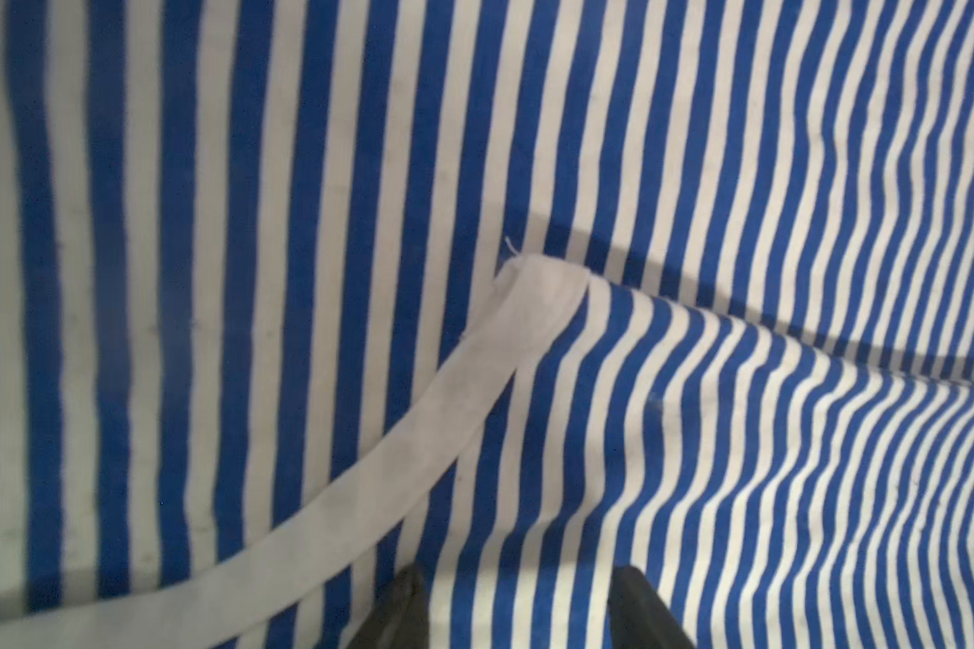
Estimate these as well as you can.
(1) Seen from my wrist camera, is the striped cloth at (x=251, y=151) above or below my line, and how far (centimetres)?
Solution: up 8.1
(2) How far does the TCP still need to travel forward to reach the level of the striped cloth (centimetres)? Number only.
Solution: 1.6
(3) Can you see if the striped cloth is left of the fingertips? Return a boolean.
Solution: True
